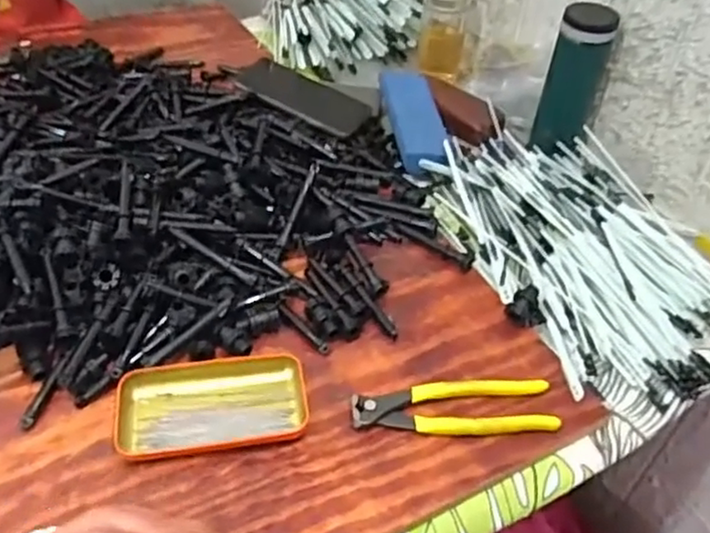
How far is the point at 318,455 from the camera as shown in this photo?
1.651ft

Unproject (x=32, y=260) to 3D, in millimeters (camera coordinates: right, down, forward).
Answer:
(-282, -5, 571)

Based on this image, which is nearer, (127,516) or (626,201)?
(127,516)

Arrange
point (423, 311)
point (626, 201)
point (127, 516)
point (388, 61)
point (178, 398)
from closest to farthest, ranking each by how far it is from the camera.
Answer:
point (127, 516) → point (178, 398) → point (423, 311) → point (626, 201) → point (388, 61)

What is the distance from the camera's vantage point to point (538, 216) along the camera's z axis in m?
0.657

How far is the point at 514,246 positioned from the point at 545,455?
23.1 centimetres

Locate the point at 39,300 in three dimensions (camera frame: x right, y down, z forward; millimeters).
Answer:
(-267, 29, 553)

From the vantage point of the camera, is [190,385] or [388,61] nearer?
[190,385]

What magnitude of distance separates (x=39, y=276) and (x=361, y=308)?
0.285 metres

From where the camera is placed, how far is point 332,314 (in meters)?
0.589

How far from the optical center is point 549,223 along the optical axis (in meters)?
0.646

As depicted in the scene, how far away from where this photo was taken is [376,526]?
469 millimetres

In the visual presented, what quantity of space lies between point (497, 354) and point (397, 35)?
1.998 feet

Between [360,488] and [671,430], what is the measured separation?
559 mm

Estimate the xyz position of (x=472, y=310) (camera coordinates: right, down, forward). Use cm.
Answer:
(11.3, 4.2, 62.7)

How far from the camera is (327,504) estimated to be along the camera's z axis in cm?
47.7

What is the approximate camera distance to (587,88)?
0.768 meters

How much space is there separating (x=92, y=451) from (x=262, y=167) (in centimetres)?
32.2

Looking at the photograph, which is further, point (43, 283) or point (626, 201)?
point (626, 201)

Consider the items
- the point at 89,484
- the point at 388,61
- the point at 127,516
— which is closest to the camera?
the point at 127,516

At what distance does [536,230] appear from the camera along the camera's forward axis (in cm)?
65.7

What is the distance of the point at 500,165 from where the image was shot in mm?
680

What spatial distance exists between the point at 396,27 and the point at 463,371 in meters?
0.647
